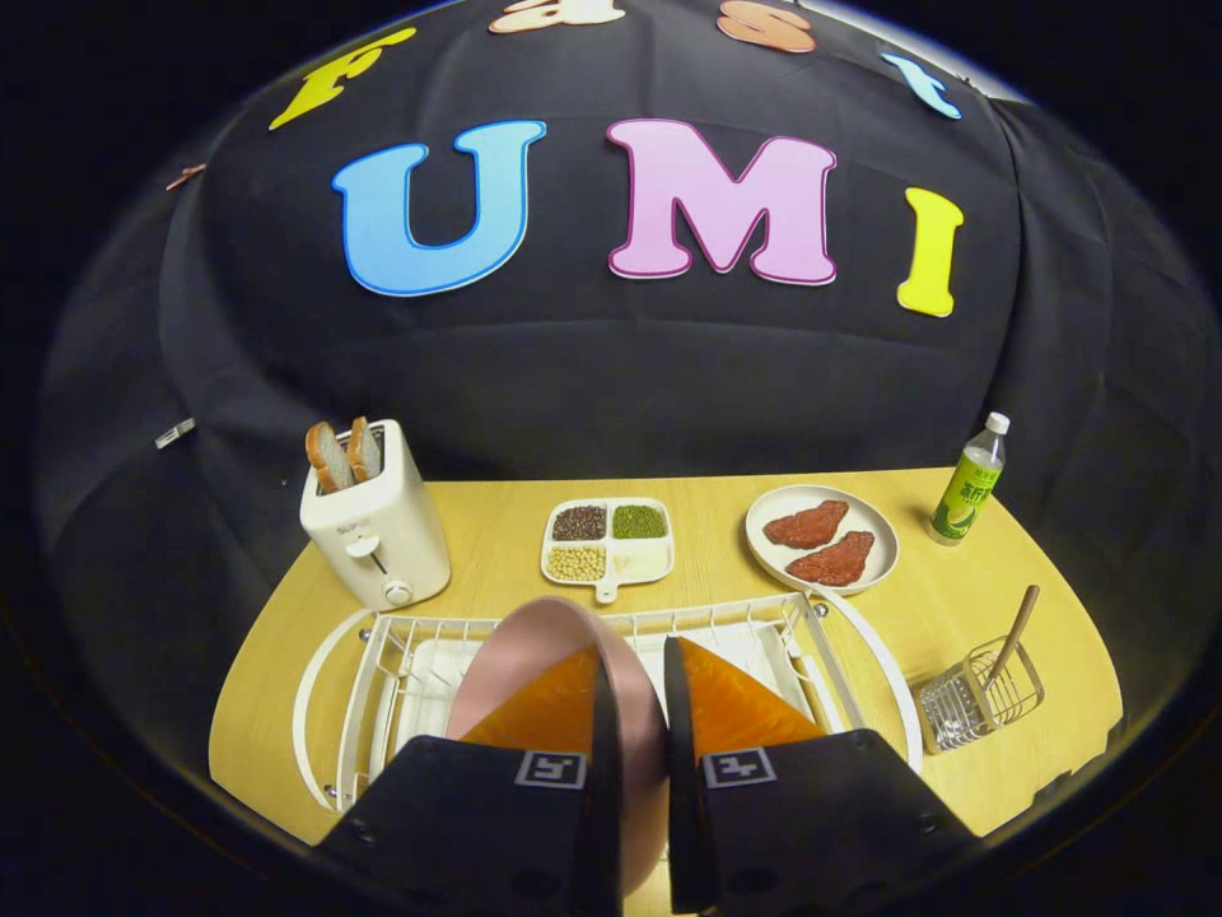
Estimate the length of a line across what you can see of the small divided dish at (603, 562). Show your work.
Real size ≈ 15.8 cm
Opposite edges: (541, 552), (673, 548)
Apparent size = √((673 − 541)² + (552 − 548)²) = 132 px
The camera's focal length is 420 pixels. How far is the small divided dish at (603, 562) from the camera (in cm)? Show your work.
Depth = focal length × real size / apparent size = 420 × 15.8 / 132 = 50.3 cm
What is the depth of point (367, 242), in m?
0.393
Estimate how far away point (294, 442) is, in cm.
55.7
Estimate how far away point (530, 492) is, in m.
0.598
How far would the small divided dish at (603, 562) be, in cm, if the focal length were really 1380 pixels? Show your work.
Depth = focal length × real size / apparent size = 1380 × 15.8 / 132 = 165.2 cm
